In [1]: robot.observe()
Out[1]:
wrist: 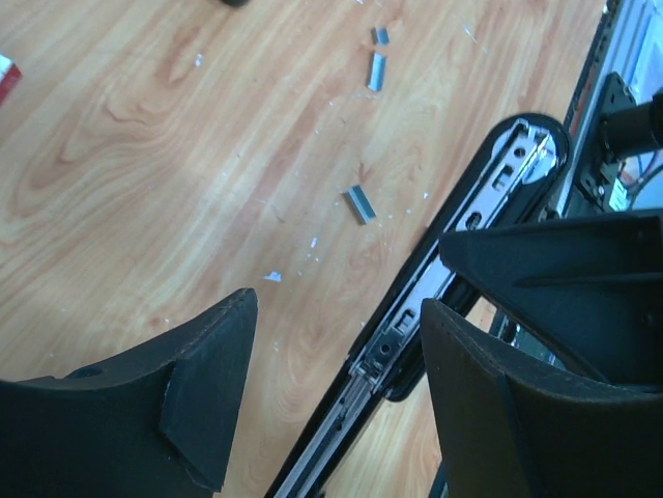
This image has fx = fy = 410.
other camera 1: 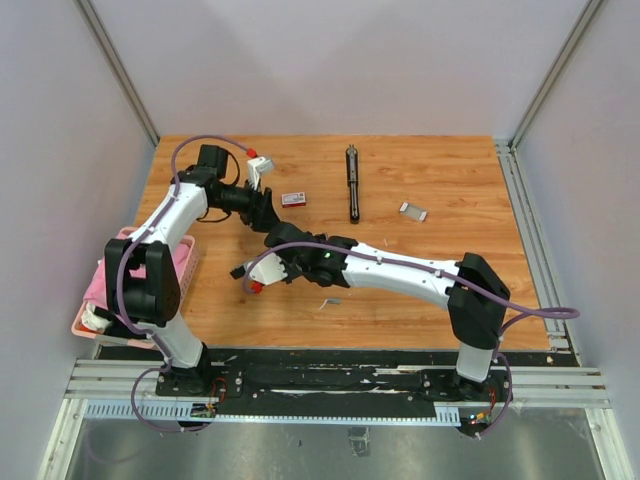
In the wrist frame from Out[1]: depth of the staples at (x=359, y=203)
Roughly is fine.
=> Roughly 34 cm from the viewpoint.
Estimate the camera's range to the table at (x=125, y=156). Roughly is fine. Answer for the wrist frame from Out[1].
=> About 25 cm.
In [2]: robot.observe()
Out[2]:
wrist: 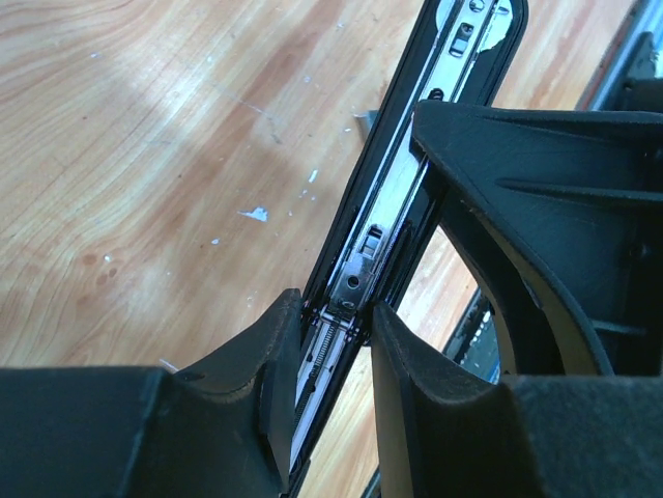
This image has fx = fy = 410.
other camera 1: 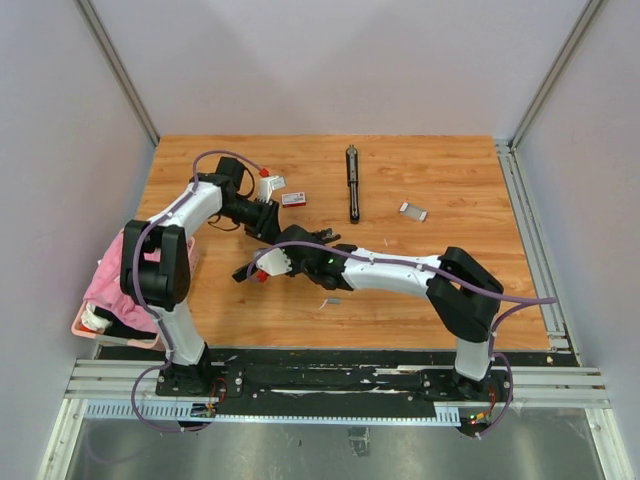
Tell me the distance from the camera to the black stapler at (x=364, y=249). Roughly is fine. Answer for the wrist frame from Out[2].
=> The depth is 14 cm.
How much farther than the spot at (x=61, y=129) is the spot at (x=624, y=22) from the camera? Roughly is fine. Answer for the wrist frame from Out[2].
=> Something like 31 cm.
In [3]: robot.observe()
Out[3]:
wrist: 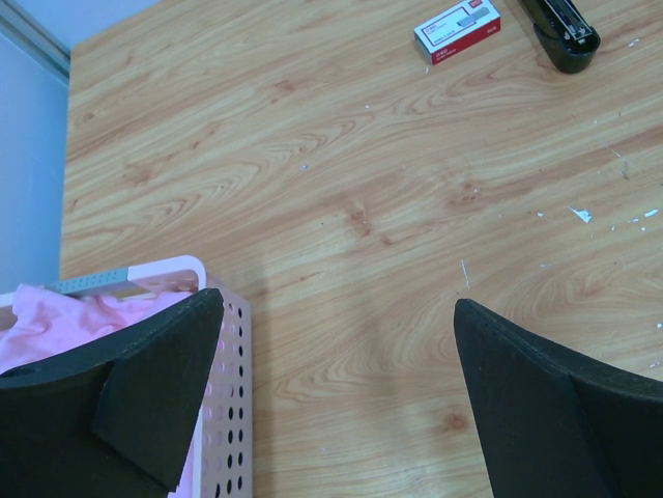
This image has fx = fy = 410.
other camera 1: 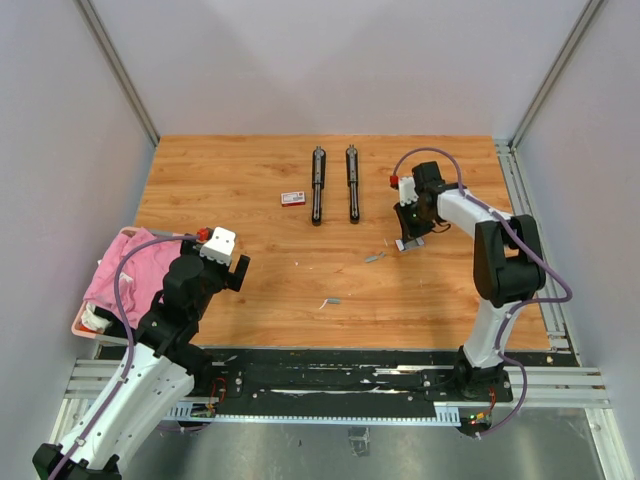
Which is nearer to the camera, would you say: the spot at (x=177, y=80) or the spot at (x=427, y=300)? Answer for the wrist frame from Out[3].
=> The spot at (x=427, y=300) sits closer.
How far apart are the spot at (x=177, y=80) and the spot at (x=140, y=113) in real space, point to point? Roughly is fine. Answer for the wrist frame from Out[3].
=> Approximately 6 cm.
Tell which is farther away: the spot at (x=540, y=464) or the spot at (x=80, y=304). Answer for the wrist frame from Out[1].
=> The spot at (x=80, y=304), it's more distant.
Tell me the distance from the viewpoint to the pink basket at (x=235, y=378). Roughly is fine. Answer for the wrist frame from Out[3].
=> I'd say 29 cm.
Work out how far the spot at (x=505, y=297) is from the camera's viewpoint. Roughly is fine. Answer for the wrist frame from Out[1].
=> Approximately 16 cm.
